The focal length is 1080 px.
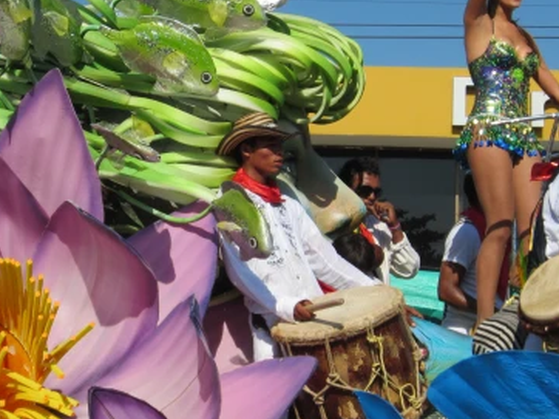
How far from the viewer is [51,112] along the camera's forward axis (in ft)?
5.08

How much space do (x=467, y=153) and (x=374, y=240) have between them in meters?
0.49

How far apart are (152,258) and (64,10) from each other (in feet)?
1.60

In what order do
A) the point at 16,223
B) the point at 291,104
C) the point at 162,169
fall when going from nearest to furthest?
the point at 16,223 < the point at 162,169 < the point at 291,104

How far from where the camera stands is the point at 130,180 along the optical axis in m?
1.75

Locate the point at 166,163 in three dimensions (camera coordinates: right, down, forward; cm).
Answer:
(-19, -8, 183)

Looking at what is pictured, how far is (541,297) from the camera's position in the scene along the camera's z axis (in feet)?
8.12

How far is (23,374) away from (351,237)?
113 inches

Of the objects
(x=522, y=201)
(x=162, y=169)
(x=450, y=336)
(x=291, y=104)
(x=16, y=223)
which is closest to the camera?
(x=16, y=223)

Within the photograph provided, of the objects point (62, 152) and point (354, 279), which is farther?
point (354, 279)

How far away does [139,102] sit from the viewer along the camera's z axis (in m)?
1.84

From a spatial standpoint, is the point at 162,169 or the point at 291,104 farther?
the point at 291,104

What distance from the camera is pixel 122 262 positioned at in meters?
1.41

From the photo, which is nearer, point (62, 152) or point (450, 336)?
point (62, 152)

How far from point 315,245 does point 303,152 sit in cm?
31

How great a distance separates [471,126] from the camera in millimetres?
3724

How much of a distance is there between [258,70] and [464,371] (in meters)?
0.77

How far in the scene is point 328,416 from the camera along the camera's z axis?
2449 millimetres

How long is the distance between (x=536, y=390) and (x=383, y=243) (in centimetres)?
288

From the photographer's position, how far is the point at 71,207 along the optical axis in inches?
55.7

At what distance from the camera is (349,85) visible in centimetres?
219

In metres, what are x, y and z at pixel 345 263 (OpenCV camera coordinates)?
(0.18, 0.15, 2.97)

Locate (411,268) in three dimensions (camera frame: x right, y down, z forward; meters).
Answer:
(0.65, 0.29, 5.37)
